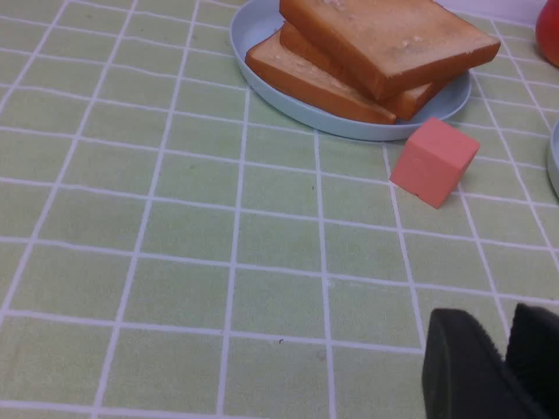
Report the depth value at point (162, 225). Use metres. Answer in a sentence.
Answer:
Measured from the camera, point (162, 225) is 0.279 metres away.
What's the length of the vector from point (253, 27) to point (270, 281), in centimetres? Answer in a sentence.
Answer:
Point (253, 27) and point (270, 281) sit about 24.6 centimetres from each other.
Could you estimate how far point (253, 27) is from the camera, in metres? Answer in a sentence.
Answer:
The estimated depth of point (253, 27) from the camera is 0.428 metres.
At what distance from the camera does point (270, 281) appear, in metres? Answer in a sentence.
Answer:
Point (270, 281) sits 0.266 metres from the camera.
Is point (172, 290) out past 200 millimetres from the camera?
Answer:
yes
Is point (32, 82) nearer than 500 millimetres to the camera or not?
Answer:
yes
